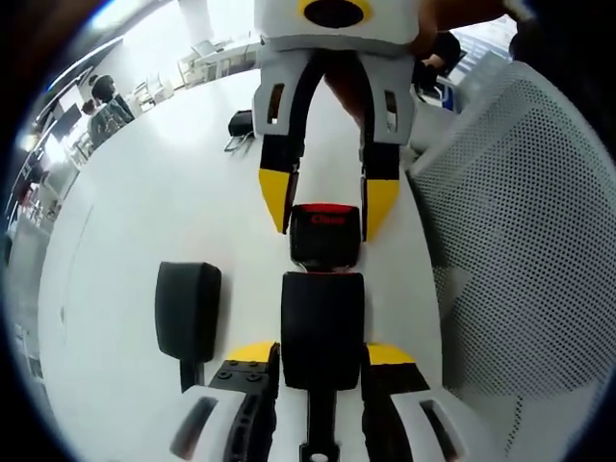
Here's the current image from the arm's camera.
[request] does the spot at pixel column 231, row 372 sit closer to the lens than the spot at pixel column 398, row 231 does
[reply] yes
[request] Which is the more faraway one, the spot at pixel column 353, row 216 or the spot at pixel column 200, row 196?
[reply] I'd go with the spot at pixel column 200, row 196.
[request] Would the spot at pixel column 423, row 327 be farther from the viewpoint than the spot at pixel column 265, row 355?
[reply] yes
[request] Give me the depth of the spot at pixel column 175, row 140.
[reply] About 24.3 cm from the camera.
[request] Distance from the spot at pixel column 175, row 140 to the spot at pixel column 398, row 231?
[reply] 34.9 cm or so.
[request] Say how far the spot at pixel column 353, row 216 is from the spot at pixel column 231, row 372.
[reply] Just about 11.7 cm.
